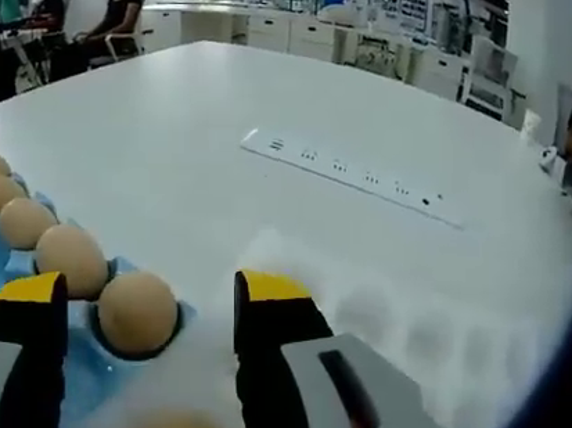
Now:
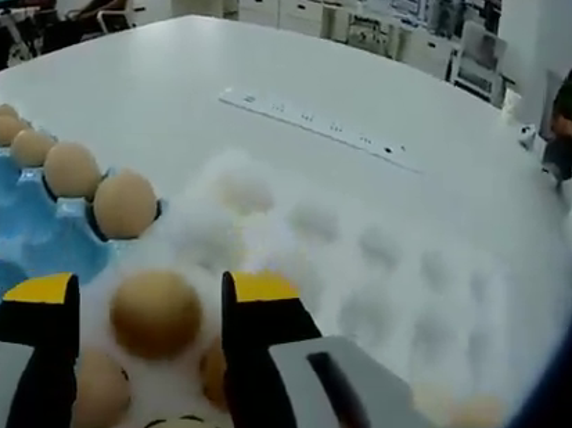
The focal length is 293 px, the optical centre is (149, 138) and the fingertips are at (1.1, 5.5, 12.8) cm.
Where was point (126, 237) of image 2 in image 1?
[139, 355]
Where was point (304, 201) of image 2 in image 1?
[345, 289]
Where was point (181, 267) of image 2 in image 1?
[204, 398]
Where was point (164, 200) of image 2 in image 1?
[185, 304]
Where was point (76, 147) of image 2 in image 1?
[77, 232]
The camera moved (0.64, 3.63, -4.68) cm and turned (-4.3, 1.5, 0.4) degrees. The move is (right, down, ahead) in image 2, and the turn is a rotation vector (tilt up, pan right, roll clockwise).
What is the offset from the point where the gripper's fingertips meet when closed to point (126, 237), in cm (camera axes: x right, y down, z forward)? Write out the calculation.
In image 1: (139, 355)
Lens distortion: too large to triangulate
Depth ~ 17.3 cm
Right of the camera ~ -1.4 cm
Down from the camera ~ 6.1 cm
Offset = (right, down, depth) - fingertips = (-1.4, 6.1, 17.3) - (1.1, 5.5, 12.8) = (-2.5, 0.6, 4.5) cm
Would closing now pinch that exact spot? no
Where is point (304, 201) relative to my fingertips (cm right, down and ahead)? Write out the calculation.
In image 1: (345, 289)
Lens distortion: too large to triangulate
Depth ~ 18.1 cm
Right of the camera ~ 10.8 cm
Down from the camera ~ 4.4 cm
Offset = (right, down, depth) - fingertips = (10.8, 4.4, 18.1) - (1.1, 5.5, 12.8) = (9.7, -1.1, 5.3) cm
Would closing now pinch that exact spot? no
